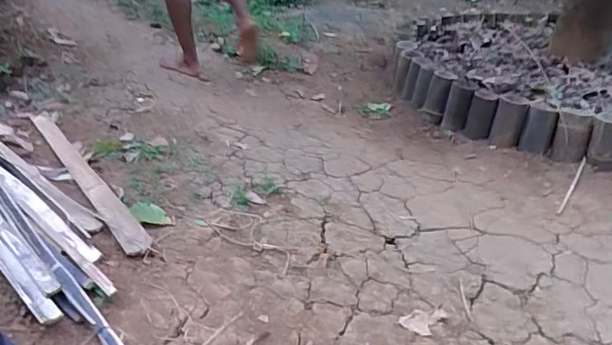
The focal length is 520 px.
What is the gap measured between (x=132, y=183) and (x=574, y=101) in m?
1.403

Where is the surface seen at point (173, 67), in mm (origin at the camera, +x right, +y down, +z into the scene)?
(-558, -442, 2210)

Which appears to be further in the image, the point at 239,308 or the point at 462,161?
the point at 462,161

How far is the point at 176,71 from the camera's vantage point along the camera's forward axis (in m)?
2.189

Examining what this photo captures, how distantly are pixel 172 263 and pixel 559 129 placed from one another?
125.9cm

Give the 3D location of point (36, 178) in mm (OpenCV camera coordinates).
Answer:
(-676, 16, 1314)

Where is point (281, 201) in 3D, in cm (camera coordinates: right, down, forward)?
(-6.1, 7.2, 131.0)

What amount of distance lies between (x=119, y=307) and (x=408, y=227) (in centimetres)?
68.4

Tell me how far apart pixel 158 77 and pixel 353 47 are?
95.6cm

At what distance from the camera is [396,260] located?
3.833 feet

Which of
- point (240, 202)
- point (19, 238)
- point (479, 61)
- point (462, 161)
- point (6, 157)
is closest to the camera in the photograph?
point (19, 238)

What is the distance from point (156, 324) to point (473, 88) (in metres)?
1.362

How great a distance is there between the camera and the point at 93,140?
1648mm

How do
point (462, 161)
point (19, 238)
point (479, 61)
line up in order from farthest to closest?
point (479, 61), point (462, 161), point (19, 238)

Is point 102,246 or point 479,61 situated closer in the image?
point 102,246

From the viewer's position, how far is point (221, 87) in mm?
2195

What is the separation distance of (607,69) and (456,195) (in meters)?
0.995

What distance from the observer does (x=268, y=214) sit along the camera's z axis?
124.5 centimetres

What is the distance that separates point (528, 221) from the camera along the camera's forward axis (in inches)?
54.39

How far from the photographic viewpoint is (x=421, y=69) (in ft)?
6.820

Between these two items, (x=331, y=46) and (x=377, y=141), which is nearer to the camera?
(x=377, y=141)

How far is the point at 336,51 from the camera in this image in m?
2.734

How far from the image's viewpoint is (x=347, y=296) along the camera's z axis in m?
1.036
